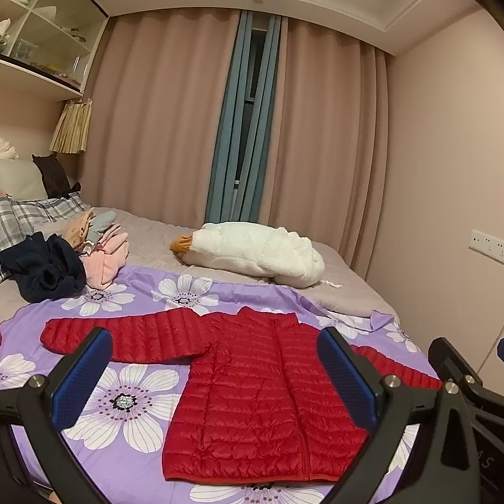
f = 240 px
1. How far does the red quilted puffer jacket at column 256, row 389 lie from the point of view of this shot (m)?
0.425 m
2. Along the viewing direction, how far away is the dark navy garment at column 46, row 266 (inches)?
24.3 in
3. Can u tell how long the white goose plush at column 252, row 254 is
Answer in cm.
56.1 cm
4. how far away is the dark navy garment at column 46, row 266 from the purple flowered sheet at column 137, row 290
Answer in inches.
12.9 in
